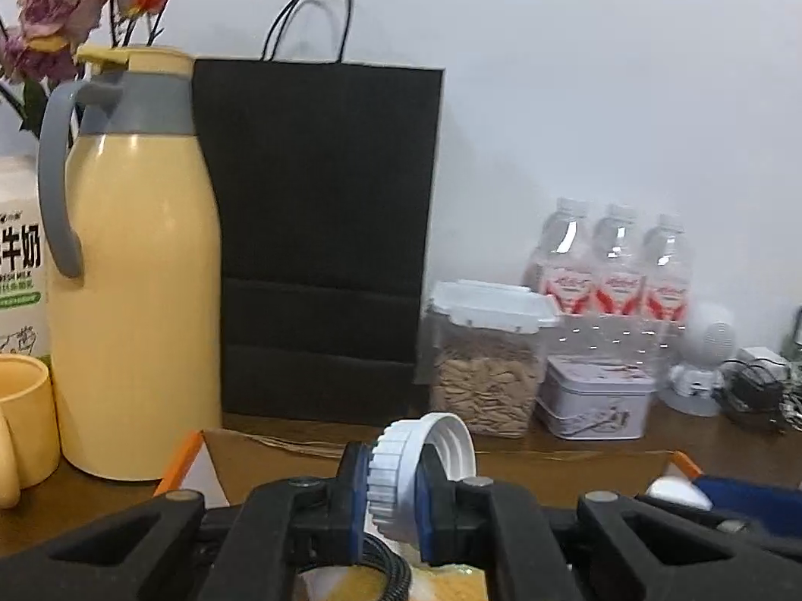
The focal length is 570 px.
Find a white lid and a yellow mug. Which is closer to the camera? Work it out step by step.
White lid: pixel (470, 304), depth ≈ 50.4 cm
Yellow mug: pixel (6, 434), depth ≈ 30.3 cm
Comparison: 30.3 < 50.4
Closer: yellow mug
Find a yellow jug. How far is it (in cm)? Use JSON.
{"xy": [128, 205], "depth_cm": 34.1}
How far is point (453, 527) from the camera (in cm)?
9.4
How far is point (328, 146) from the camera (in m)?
0.474
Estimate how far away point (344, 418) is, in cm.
53.2
